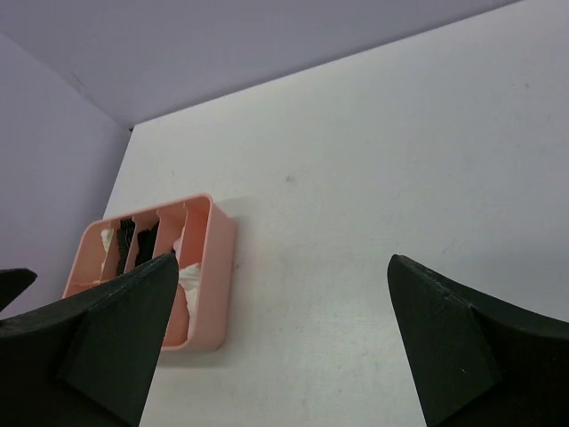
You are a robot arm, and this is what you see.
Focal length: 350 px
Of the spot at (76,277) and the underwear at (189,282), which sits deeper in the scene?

The spot at (76,277)

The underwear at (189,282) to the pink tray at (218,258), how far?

0.054 m

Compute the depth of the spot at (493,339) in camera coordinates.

0.072 m

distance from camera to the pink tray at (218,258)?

0.533 m

